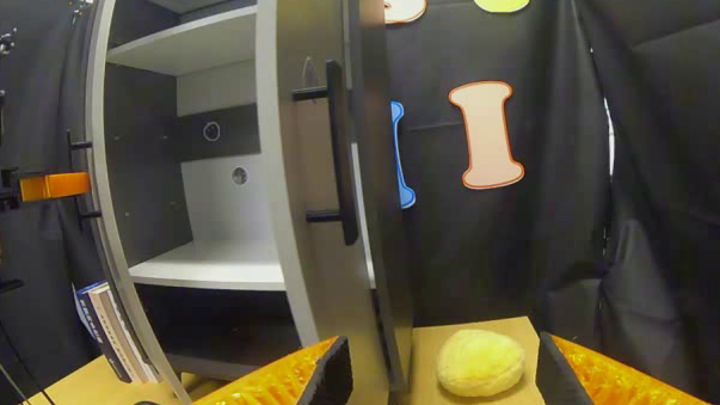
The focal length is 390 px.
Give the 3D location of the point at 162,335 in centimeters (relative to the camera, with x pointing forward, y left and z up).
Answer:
(69.2, 43.0, -31.3)

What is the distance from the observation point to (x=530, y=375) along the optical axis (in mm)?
646

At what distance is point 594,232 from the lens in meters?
0.930

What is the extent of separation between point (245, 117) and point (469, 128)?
58.2cm

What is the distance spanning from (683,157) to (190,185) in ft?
3.551

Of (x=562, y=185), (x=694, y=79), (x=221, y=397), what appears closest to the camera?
(x=221, y=397)

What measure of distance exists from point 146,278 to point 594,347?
117.2 centimetres

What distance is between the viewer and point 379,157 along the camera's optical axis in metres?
0.568

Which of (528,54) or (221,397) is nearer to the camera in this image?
(221,397)

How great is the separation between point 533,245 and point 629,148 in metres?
0.420

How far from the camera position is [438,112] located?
0.991 m

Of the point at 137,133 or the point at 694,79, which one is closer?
the point at 694,79

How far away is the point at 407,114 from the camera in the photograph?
1001mm

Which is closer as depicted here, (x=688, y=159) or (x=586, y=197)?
(x=688, y=159)

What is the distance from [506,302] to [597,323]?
0.294 m

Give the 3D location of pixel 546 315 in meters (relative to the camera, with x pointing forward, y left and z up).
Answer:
(1.020, -0.547, -0.404)

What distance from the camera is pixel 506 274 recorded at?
40.42 inches

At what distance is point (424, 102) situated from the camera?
99.2cm

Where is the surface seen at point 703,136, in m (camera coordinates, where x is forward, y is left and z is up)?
(0.449, -0.578, 0.123)

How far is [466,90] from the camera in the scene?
97.3 cm

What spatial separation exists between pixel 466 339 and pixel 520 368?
0.124m

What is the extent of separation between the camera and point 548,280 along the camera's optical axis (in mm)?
1003

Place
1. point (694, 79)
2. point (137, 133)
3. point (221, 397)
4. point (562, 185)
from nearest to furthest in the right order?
point (221, 397)
point (694, 79)
point (137, 133)
point (562, 185)
